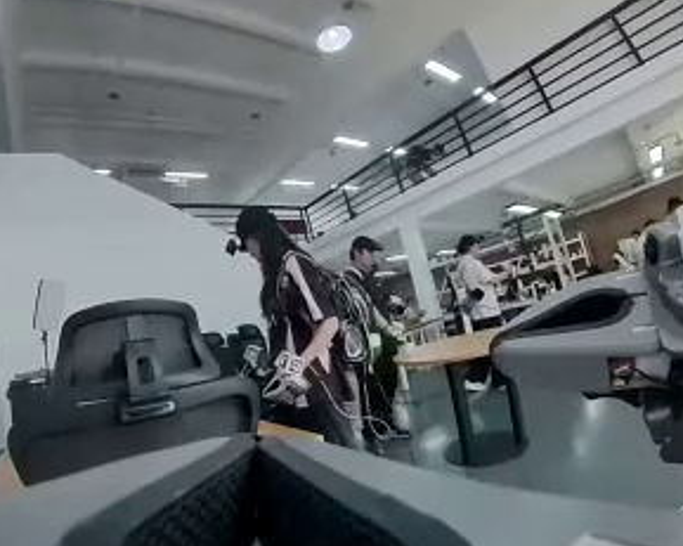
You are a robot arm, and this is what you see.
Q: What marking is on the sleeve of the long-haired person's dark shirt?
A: A light stripe
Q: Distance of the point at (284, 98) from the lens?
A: 6.83 metres
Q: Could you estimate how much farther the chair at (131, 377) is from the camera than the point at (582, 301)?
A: 0.30 metres
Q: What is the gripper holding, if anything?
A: Nothing that can be seen
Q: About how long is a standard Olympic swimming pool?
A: 50 metres
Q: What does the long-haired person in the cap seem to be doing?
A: Working with handheld devices at a table
